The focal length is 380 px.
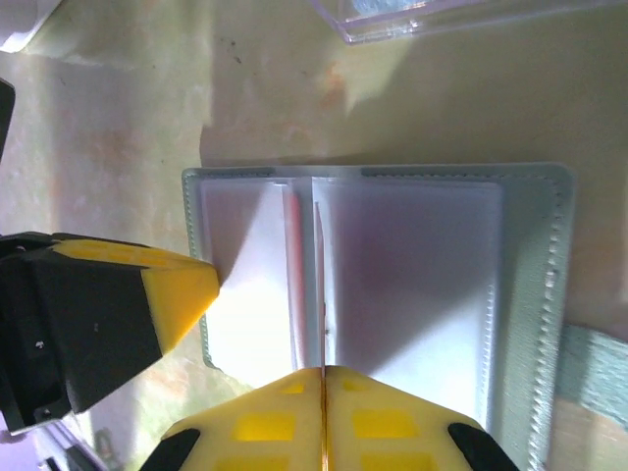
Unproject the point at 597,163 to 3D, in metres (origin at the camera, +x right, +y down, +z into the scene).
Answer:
(0.065, -0.017, 0.088)

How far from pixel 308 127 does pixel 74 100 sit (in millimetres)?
215

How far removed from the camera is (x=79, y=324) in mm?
130

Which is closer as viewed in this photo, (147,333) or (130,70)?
(147,333)

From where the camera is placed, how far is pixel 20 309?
12.5cm

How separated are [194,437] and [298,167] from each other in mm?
103

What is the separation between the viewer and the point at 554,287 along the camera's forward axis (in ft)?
0.305

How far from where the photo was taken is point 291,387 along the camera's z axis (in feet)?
0.260

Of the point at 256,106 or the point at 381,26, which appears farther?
the point at 256,106

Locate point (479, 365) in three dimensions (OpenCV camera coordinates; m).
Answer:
(0.046, 0.037, 0.107)

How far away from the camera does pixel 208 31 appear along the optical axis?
16.4cm

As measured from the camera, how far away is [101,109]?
241mm

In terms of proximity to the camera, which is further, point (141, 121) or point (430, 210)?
point (141, 121)

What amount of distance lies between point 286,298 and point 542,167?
98 millimetres

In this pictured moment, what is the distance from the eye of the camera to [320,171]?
0.138 metres

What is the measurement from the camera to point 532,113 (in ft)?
0.310

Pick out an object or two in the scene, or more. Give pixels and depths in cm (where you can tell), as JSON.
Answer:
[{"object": "clear plastic tray", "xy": [392, 15]}, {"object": "red-orange credit card", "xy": [320, 294], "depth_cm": 13.9}]
